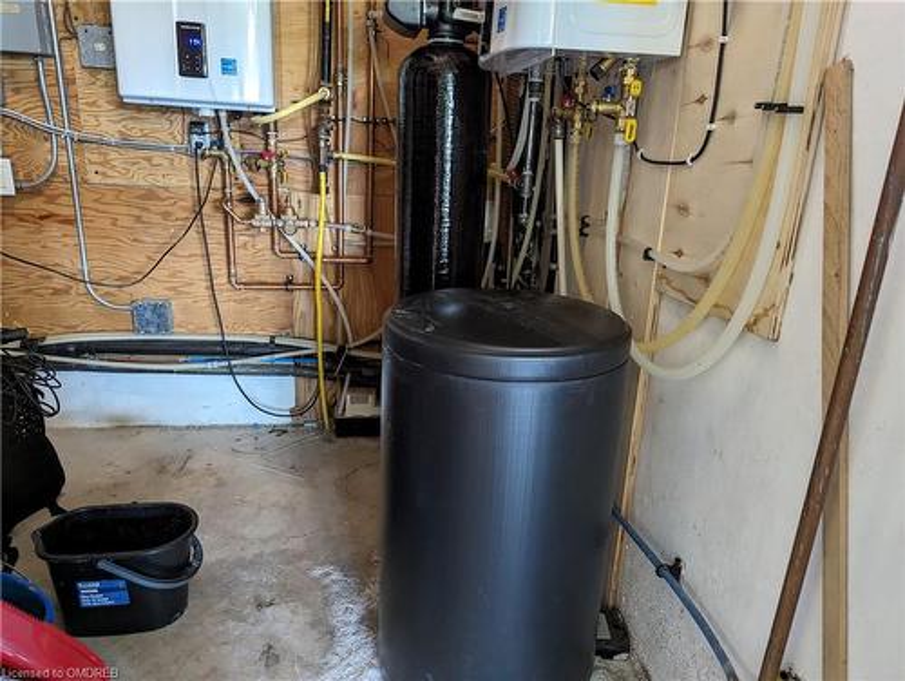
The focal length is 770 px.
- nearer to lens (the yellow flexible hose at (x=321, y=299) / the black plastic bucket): The black plastic bucket
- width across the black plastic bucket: 0.36 metres
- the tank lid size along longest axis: 0.44 metres
